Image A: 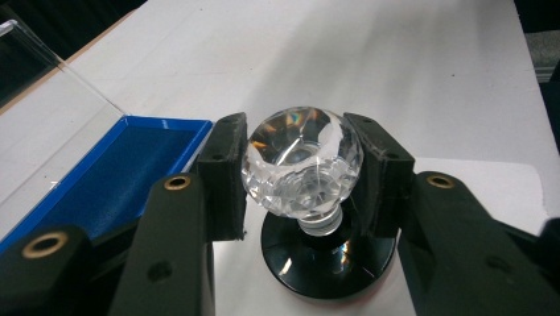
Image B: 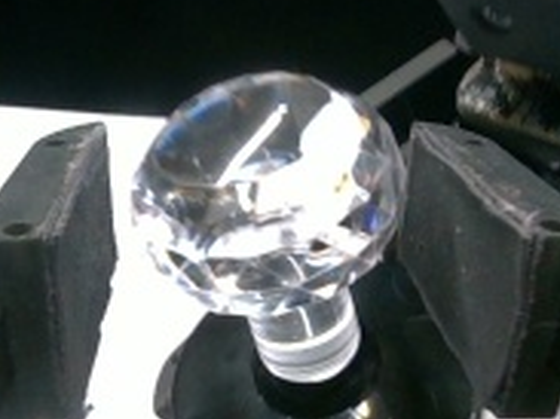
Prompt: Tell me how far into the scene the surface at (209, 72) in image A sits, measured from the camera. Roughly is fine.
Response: 0.26 m

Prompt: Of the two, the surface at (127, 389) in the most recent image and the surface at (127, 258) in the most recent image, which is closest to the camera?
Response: the surface at (127, 389) in the most recent image

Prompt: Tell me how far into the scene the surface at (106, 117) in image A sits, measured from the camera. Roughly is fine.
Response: 0.26 m

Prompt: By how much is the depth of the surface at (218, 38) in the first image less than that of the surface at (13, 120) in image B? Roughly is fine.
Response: 0.26 m

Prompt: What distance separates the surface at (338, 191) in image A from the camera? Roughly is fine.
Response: 0.08 m

